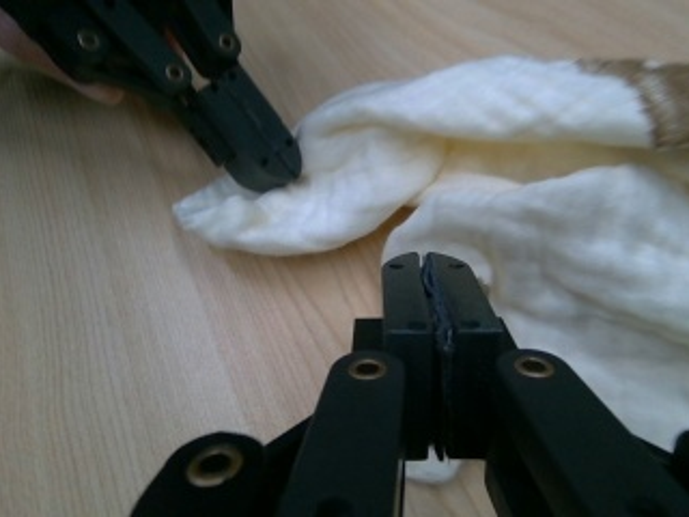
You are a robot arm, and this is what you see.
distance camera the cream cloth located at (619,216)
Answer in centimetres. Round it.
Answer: Around 11 cm.
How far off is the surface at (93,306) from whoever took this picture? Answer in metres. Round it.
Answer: It's about 0.17 m away.
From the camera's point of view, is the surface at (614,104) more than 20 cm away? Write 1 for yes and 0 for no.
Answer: 0
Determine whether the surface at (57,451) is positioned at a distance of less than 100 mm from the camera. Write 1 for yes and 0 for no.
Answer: 0
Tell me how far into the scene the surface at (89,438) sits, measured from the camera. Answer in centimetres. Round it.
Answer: About 15 cm from the camera.
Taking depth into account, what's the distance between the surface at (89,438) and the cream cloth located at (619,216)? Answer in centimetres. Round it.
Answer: The distance is about 16 cm.
